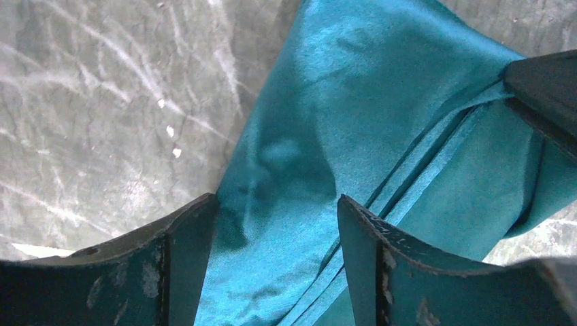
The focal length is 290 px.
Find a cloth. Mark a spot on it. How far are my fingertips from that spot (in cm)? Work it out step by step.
Where the fingertips would meet: pixel (275, 199), depth ≈ 14.9 cm
Cloth: pixel (383, 125), depth ≈ 14.6 cm
Ahead = object depth − fingertip depth = 14.6 − 14.9 = -0.3 cm
Right of the fingertips ≈ 5.4 cm
Down from the fingertips ≈ -3.7 cm
Total distance = √(ahead² + right² + down²) = √((-0.3)² + 5.4² + (-3.7)²) = 6.6 cm
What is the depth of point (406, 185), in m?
0.161
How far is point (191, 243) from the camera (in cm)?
11.1
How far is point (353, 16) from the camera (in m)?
0.119
